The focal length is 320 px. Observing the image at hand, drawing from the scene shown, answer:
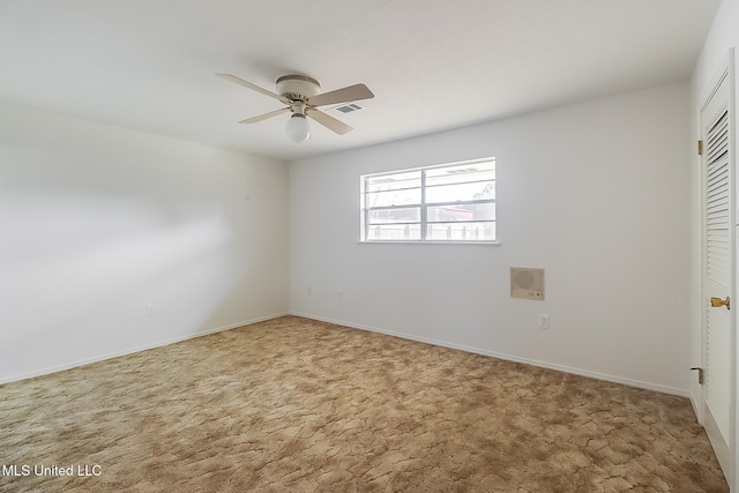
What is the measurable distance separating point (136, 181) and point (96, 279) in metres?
1.14

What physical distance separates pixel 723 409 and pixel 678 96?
2.25 m

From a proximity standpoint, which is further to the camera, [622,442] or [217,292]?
[217,292]

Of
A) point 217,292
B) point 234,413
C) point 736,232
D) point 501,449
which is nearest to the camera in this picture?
point 736,232

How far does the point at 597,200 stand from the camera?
283cm

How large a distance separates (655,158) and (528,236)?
1114mm

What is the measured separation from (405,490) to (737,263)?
1.90m

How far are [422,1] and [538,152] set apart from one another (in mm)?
2031

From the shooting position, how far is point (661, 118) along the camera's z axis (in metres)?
2.58

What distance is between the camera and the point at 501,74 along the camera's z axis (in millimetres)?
2391

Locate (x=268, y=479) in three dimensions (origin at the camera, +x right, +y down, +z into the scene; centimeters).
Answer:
(-53, 121, 169)

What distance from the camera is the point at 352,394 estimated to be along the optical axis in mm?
2602

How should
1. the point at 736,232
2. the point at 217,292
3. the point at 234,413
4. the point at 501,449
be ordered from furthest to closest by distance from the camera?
the point at 217,292, the point at 234,413, the point at 501,449, the point at 736,232

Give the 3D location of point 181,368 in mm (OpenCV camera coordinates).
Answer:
(-1831, 1194, 3162)

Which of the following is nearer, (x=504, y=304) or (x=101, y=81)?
(x=101, y=81)

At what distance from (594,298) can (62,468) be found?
3897 millimetres

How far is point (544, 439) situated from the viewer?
2.00 meters

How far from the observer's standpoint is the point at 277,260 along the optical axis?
517cm

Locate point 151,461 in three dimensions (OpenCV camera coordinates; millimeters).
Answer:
(-1234, 1218, 1838)

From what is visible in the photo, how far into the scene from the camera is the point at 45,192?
10.1 feet

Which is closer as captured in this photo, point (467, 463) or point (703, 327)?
point (467, 463)

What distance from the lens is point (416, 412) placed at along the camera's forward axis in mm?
2314

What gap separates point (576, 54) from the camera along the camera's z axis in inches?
83.7
